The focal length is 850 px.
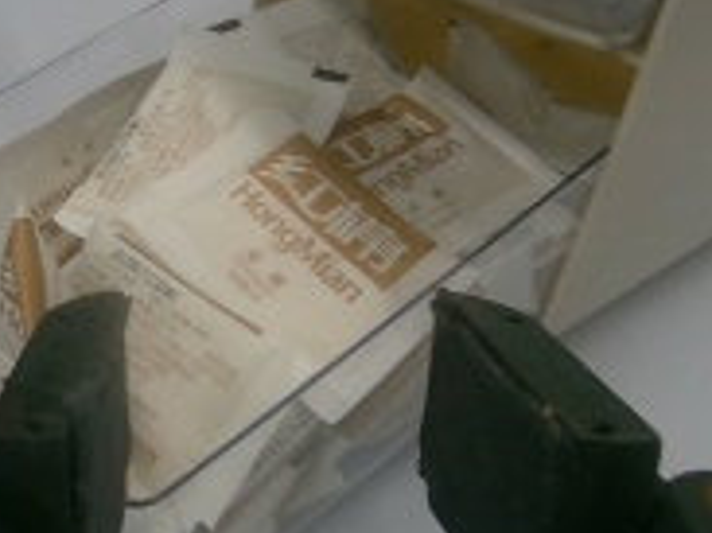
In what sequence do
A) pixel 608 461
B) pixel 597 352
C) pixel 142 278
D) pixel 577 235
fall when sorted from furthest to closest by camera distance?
pixel 597 352 → pixel 577 235 → pixel 142 278 → pixel 608 461

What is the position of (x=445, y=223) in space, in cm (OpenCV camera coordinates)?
(2.0, -1.0, 20.5)

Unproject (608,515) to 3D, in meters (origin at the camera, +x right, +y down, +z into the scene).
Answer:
(0.021, 0.021, 0.077)

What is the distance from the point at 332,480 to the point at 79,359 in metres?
0.113

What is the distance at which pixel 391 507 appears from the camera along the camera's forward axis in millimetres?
209

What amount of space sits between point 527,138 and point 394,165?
0.038 meters

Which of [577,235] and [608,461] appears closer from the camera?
[608,461]

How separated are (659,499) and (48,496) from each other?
52 mm

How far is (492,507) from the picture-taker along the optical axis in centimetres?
8.7

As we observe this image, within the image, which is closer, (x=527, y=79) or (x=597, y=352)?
(x=527, y=79)

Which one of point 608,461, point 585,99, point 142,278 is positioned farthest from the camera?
point 585,99

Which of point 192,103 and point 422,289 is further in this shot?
point 192,103

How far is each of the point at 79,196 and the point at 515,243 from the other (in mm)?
99

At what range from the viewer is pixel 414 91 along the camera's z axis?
22.8 cm

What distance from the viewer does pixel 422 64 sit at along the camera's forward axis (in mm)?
241

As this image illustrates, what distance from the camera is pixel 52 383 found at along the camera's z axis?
0.078m

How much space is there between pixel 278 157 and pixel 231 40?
2.03 inches

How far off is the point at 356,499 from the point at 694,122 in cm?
11.5

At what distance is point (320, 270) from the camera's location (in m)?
0.184

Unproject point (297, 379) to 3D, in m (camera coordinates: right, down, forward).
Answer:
(-0.012, 0.022, 0.169)

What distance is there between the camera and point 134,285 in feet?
0.578

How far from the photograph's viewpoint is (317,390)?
0.564 ft

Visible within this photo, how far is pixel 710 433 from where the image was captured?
0.788 ft
